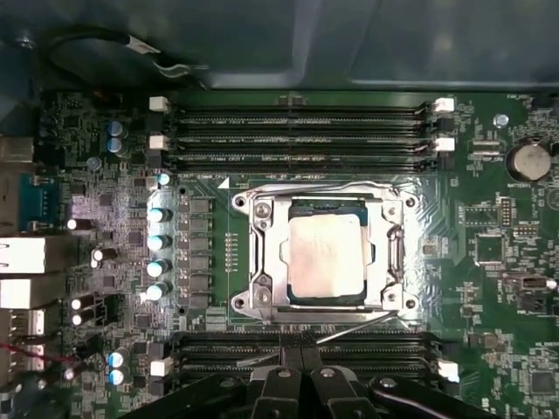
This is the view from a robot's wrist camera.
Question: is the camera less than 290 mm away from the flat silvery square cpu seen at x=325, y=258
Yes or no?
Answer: Yes

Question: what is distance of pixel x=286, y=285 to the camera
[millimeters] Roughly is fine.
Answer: 184

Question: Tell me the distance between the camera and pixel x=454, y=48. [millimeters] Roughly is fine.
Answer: 151

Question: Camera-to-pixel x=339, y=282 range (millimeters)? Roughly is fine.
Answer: 183

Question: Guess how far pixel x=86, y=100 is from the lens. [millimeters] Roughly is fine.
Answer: 193

